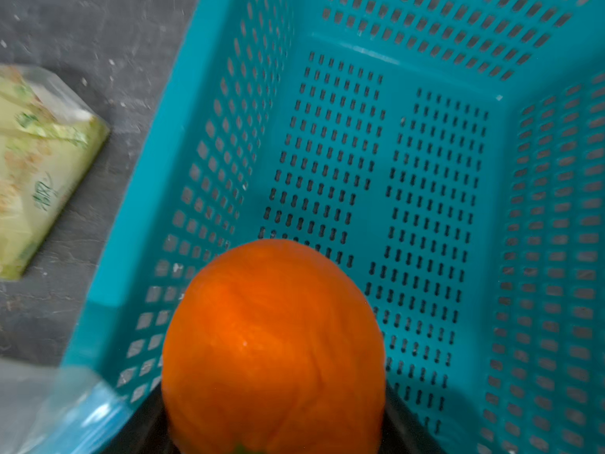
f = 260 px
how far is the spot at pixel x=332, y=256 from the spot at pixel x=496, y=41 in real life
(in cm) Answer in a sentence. The segment joining the spot at pixel x=496, y=41 and the spot at pixel x=332, y=256 has a length of 18.8 centimetres.
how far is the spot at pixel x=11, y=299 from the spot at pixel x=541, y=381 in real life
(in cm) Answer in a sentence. The segment joining the spot at pixel x=541, y=381 and the spot at pixel x=11, y=299 has a length of 34.6 centimetres.
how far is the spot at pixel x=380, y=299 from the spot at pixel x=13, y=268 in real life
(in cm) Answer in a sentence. The segment joining the spot at pixel x=13, y=268 and the spot at pixel x=380, y=299 has a length of 25.2 centimetres.
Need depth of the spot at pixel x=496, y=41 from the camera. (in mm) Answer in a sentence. Along the camera's viewing axis, the spot at pixel x=496, y=41 is 204 millimetres out.
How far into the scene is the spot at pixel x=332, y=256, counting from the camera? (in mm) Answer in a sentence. The spot at pixel x=332, y=256 appears at a camera distance of 199 millimetres.
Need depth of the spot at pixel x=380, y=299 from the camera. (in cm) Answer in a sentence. The spot at pixel x=380, y=299 lies at roughly 20.1 centimetres from the camera.
